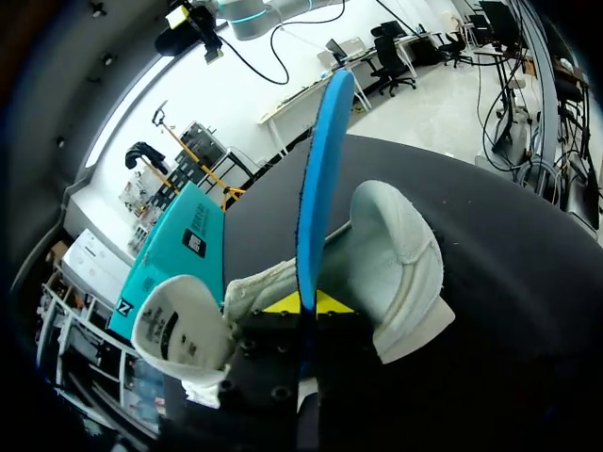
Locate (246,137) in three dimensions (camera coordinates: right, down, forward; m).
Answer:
(-0.877, -1.236, 2.661)

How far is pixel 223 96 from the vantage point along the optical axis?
2.239 metres

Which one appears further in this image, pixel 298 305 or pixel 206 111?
pixel 206 111

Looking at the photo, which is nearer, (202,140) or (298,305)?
(298,305)

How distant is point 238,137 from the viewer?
261.0cm

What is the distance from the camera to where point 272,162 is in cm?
307.3

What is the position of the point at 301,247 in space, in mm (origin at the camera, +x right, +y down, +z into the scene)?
(-2, 11, 87)

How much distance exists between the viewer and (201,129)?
2.084 meters

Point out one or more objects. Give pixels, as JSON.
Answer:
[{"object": "white shoe", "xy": [399, 273]}]

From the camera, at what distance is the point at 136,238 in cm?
245.5

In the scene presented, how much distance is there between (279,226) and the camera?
0.352m

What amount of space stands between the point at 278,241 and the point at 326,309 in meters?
0.242

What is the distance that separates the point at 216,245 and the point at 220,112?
2694mm

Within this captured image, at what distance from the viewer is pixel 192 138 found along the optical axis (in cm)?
208.1

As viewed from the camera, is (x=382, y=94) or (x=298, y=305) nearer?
(x=298, y=305)

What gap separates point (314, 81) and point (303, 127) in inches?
32.39

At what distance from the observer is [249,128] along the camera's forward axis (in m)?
2.608

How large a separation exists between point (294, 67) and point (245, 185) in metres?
2.064
